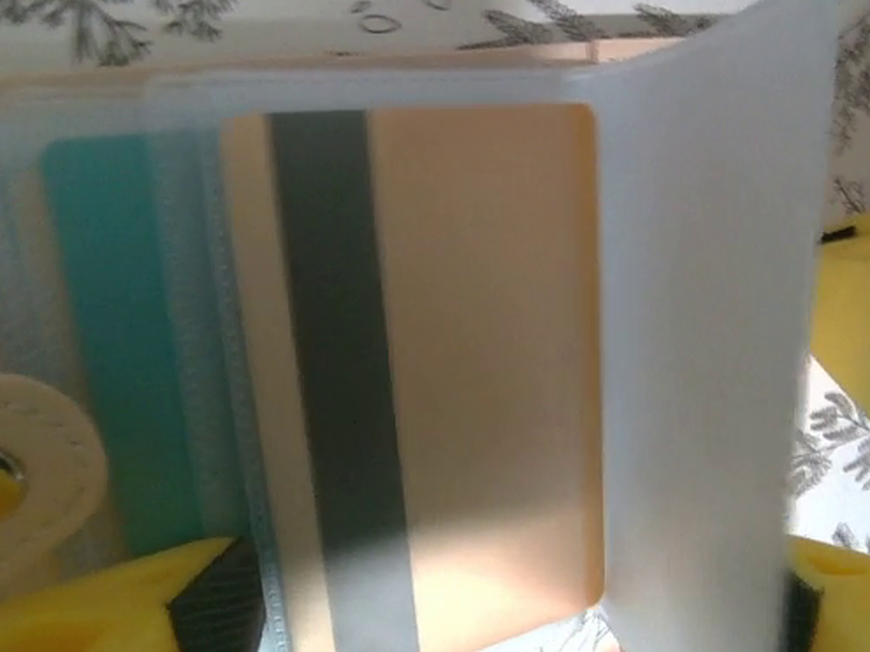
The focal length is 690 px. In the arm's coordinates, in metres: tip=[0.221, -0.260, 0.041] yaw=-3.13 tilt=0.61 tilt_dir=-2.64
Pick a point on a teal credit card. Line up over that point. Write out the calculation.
Teal credit card: at (159, 406)
Spot straight below the gripper: (450, 531)
Error right in the image ≈ -0.037 m
Error up in the image ≈ 0.024 m
Image right, in the arm's axes = (cos(yaw), sin(yaw)) = (cos(-3.13), sin(-3.13)) = (-1.000, -0.012)
Image up, in the arm's axes = (-sin(yaw), cos(yaw)) = (0.012, -1.000)
Move = error right × image right + error up × image up = -0.037 × (-1.000, -0.012) + 0.024 × (0.012, -1.000) = (0.037, -0.024) m
New position = tip + move = (0.221, -0.260) + (0.037, -0.024) = (0.258, -0.284) m
Length of the move = √(0.037² + (-0.024)²) = 0.044 m
Lined up already (within 0.02 m)? 0.044 ≥ 0.02, so no
